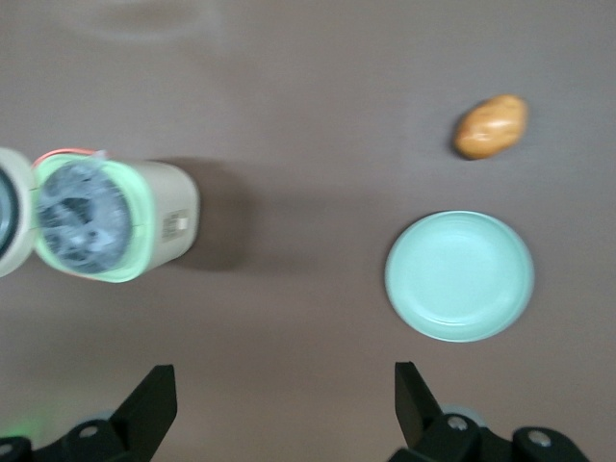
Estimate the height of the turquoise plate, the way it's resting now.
0.7 inches
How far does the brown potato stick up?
1.9 inches
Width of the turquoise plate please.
8.2 inches
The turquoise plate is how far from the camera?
21.7 inches
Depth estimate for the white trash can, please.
18.0 inches
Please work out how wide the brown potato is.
2.6 inches
